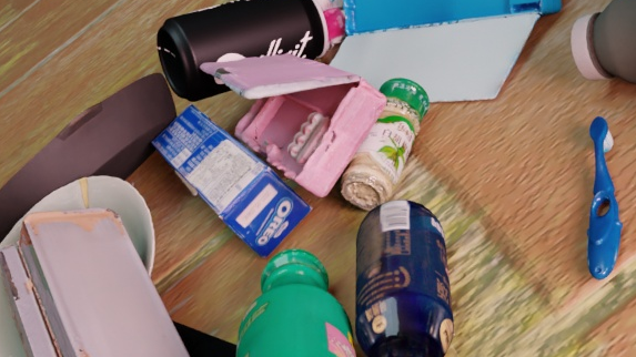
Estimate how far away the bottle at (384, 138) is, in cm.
75.8
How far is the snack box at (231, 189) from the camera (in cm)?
85.9
